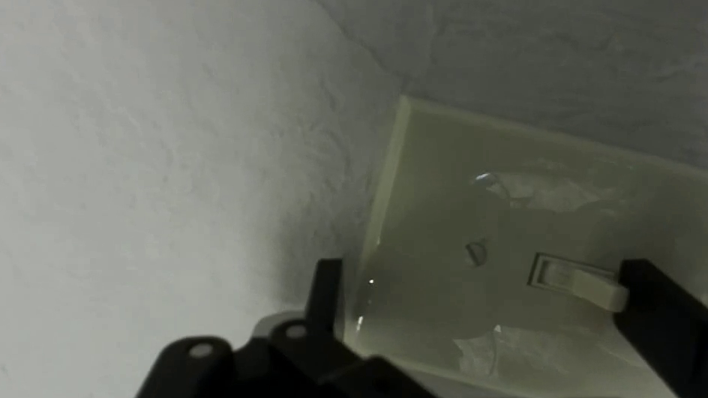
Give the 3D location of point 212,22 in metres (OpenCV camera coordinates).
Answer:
(-0.040, -0.050, 0.159)

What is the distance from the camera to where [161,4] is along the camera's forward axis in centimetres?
15.9

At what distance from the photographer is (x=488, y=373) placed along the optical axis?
0.549 feet

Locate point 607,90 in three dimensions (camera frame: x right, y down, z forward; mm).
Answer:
(72, -31, 154)

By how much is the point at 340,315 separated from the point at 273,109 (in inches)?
2.45

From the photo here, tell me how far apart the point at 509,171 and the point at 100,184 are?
0.12 metres

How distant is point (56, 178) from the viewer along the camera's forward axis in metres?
0.17

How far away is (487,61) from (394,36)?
0.03 meters

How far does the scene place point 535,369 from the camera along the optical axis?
166 millimetres

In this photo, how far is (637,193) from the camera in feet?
0.51

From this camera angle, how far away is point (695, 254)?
0.16 metres

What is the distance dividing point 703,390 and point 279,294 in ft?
0.37

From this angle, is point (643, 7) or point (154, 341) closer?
point (643, 7)

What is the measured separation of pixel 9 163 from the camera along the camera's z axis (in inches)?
6.65

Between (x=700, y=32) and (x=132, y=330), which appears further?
(x=132, y=330)

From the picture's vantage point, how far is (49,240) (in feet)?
0.56

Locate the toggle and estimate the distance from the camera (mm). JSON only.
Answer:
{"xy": [585, 287], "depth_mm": 157}
